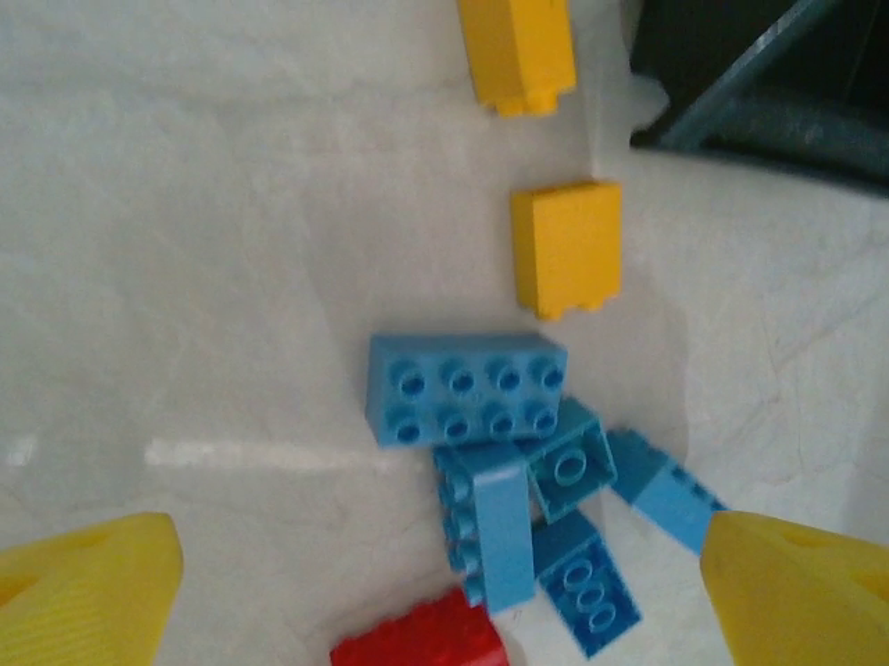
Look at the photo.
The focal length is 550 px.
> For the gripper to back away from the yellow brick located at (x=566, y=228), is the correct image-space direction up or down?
down
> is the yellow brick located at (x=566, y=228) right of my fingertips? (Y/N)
Y
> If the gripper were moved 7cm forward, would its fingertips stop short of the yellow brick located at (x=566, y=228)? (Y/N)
Y
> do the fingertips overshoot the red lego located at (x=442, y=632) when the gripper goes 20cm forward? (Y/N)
Y
